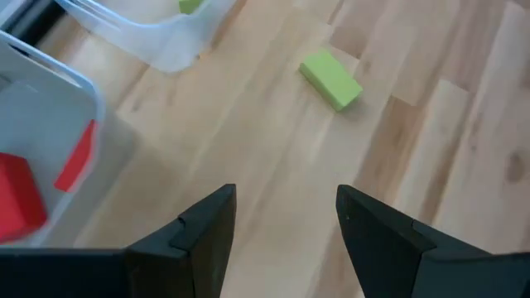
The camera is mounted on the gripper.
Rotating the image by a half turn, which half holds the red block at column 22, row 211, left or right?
right
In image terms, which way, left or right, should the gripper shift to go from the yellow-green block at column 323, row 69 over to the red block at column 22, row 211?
left
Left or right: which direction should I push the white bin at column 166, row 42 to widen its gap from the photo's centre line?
left
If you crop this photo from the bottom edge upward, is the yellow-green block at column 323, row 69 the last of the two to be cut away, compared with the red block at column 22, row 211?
yes
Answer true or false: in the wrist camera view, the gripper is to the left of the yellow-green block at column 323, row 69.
true
